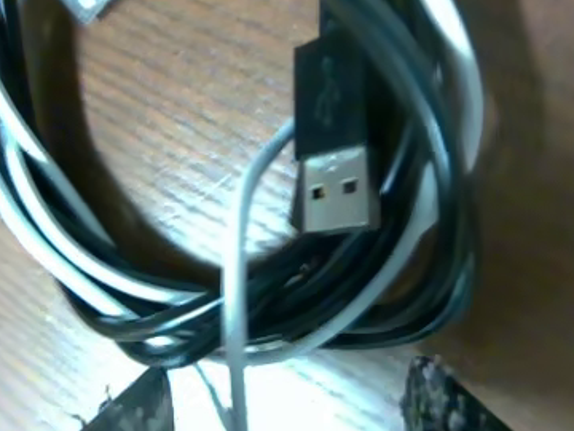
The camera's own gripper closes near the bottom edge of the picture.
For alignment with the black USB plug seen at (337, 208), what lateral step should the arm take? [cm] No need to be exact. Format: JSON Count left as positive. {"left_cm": -1}
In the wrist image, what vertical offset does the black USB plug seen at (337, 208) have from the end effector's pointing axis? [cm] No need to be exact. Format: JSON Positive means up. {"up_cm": 4}
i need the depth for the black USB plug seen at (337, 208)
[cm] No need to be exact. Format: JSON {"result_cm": 9}
